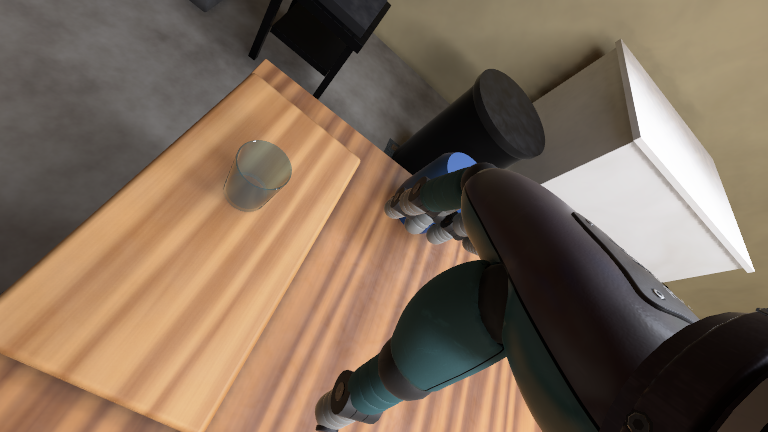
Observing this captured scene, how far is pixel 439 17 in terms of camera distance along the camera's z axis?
7.449 ft

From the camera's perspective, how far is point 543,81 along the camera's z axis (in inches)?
93.85

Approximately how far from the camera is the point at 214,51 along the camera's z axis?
168.1cm

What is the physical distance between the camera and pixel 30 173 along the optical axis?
1.128 metres

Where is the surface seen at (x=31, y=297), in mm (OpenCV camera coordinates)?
(-373, 86, 373)

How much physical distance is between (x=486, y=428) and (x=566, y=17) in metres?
2.264

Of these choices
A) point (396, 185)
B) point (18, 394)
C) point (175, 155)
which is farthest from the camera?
point (396, 185)

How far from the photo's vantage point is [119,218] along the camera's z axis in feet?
1.455

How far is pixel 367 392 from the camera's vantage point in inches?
5.05

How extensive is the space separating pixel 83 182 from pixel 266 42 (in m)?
1.136

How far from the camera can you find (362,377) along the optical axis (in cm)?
13.2

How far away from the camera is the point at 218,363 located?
449 mm

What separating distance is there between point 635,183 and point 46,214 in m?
2.283

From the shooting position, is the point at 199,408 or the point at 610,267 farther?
the point at 199,408

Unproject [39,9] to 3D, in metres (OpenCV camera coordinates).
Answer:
(-1.282, -0.768, 1.311)

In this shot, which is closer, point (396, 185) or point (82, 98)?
point (396, 185)

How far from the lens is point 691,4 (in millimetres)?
1851

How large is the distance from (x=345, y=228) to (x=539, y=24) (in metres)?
2.138

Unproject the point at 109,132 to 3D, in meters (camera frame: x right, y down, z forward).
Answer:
(-1.013, -0.308, 1.300)

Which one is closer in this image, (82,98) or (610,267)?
(610,267)

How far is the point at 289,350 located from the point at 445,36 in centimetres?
236.2

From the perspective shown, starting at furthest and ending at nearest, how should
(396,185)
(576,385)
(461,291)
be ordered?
(396,185), (461,291), (576,385)

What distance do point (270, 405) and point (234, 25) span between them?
1.905m
